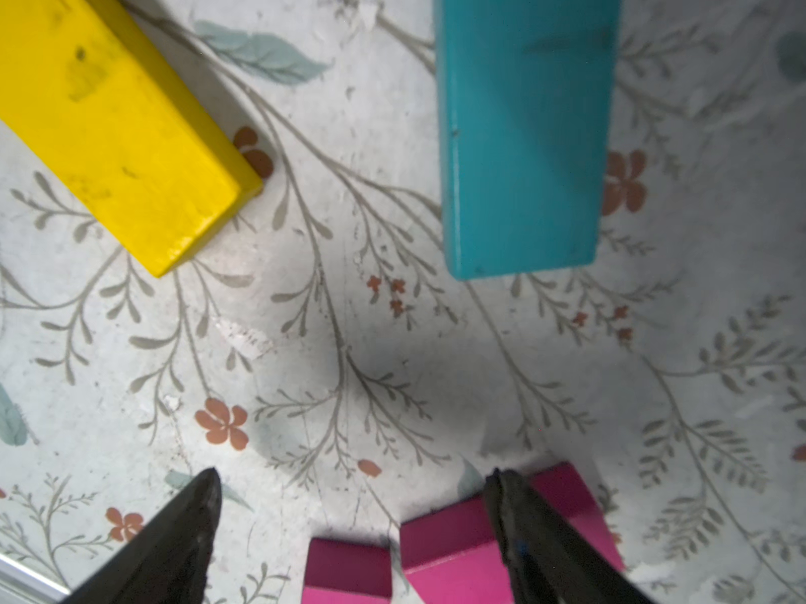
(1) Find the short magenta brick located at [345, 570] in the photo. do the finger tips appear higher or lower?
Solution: higher
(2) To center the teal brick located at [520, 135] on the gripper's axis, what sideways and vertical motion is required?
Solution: right: 2.8cm, up: 8.5cm
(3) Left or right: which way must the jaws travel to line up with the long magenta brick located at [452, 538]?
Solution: right
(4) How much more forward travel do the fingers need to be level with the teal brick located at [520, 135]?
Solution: 0.5cm
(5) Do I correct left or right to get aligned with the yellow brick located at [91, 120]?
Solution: left
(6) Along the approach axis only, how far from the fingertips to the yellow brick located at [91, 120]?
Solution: 0.9cm
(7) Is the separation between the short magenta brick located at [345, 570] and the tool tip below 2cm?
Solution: no
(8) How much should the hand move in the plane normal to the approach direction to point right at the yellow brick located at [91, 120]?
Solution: left: 5.3cm, up: 8.7cm
